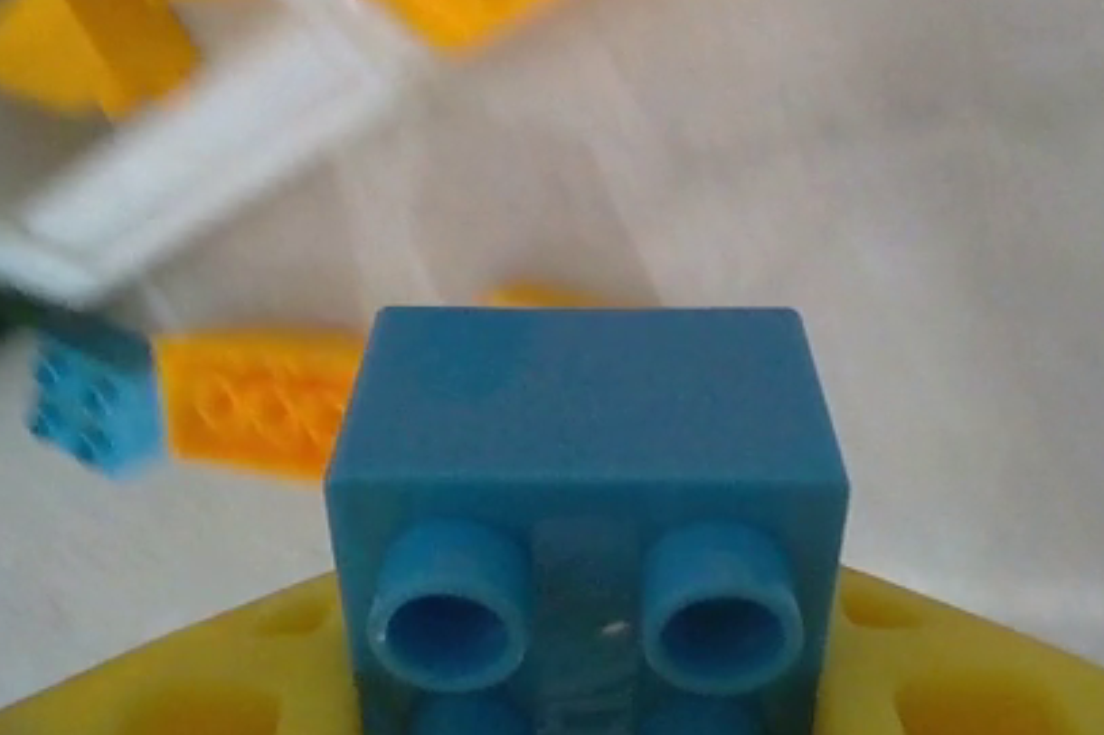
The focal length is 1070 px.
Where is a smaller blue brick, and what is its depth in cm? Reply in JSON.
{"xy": [96, 408], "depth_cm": 27.7}
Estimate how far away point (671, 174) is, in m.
0.227
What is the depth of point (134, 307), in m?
0.292
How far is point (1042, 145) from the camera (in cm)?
19.9
